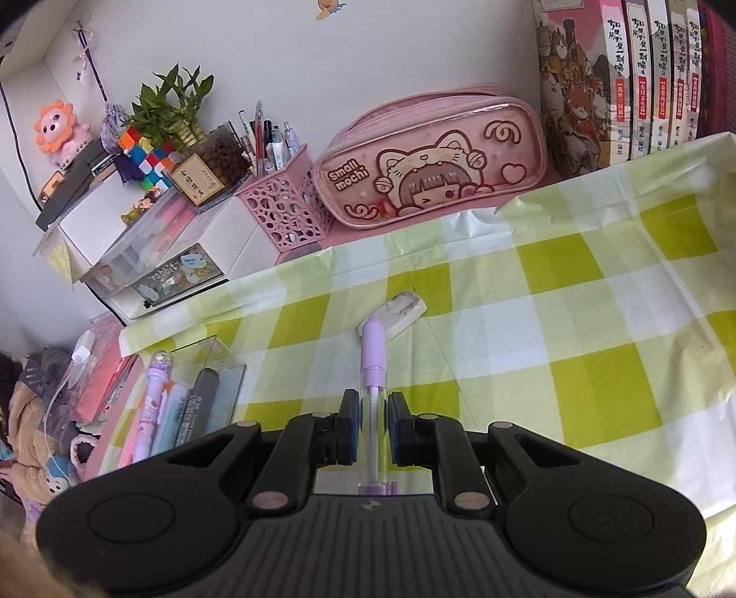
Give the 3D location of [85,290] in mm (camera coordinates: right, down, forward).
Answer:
(-633, -66, 567)

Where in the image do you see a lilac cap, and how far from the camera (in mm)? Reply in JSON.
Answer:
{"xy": [374, 354], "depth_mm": 157}

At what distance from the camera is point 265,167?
1.087ft

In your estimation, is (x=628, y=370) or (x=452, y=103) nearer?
(x=628, y=370)

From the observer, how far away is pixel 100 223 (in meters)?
0.292

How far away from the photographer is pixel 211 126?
34.1 centimetres

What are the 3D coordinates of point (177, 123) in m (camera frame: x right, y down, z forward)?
(-0.216, -0.219, 0.293)

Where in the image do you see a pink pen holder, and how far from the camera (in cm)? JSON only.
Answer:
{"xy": [285, 207], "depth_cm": 35.6}

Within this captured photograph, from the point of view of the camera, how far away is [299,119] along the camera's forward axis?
0.338 m

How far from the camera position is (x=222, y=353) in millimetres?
268

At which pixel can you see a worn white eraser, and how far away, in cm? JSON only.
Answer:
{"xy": [396, 315], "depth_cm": 23.8}

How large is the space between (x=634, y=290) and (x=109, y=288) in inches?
20.78

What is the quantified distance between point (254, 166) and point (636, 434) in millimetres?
406

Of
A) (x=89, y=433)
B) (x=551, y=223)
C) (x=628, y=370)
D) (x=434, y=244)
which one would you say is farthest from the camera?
(x=89, y=433)

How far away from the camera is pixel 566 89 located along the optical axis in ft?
0.677

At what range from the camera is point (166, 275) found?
1.070ft

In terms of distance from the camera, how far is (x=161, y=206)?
0.324 meters

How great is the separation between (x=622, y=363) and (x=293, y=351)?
0.780 ft

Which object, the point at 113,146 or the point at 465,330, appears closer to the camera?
the point at 465,330

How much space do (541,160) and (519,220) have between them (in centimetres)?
7.8
